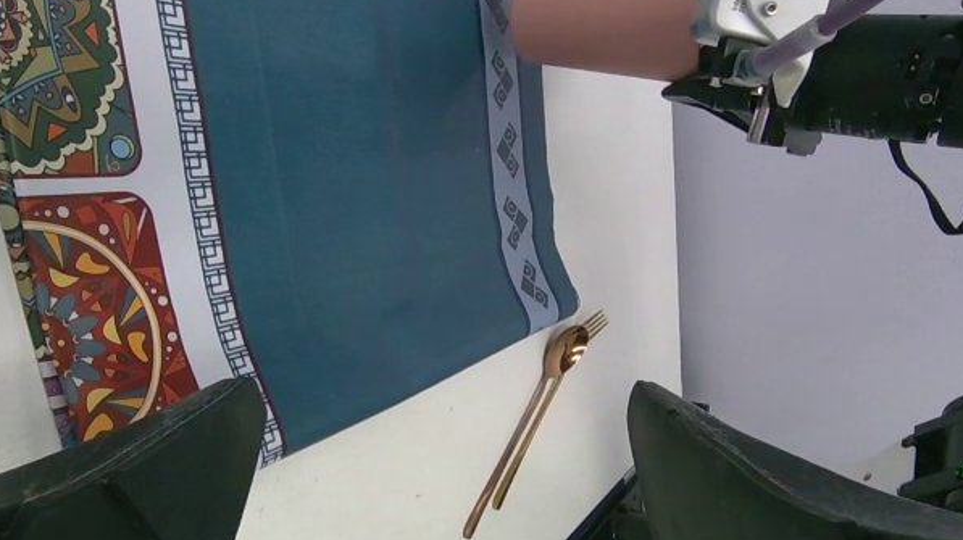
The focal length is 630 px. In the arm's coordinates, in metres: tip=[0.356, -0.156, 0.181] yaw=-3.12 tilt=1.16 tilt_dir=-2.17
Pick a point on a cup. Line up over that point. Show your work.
Cup: at (608, 8)
Spot straight below the gripper: (116, 346)
Gap right in the image ≈ 0.245 m
Gap up in the image ≈ 0.193 m
Image right, in the arm's axes = (cos(yaw), sin(yaw)) = (cos(-3.12), sin(-3.12)) = (-1.000, -0.022)
Image up, in the arm's axes = (-sin(yaw), cos(yaw)) = (0.022, -1.000)
Move = gap right · image right + gap up · image up = 0.245 · (-1.000, -0.022) + 0.193 · (0.022, -1.000) = (-0.241, -0.198) m
Goal = tip + move = (0.356, -0.156) + (-0.241, -0.198) = (0.115, -0.354) m
Distance to move = √((-0.241)² + (-0.198)²) = 0.312 m
Already lined up (within 0.02 m)? 0.312 ≥ 0.02, so no
